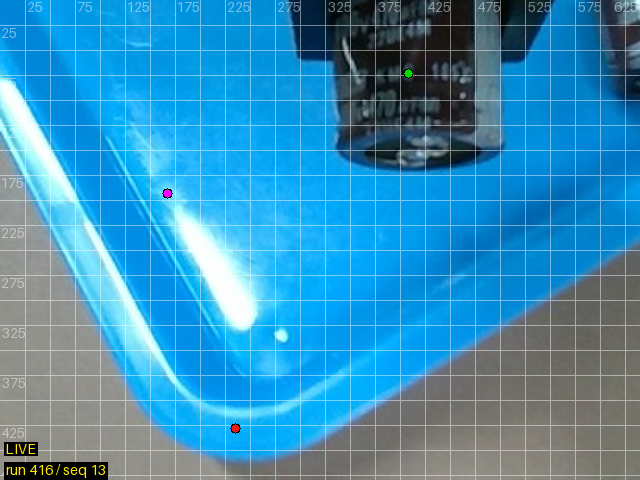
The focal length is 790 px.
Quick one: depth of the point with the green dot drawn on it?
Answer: 13.0 cm.
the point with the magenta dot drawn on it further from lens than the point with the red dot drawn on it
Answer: Yes.
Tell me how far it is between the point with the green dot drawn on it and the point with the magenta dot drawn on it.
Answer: 14.1 cm.
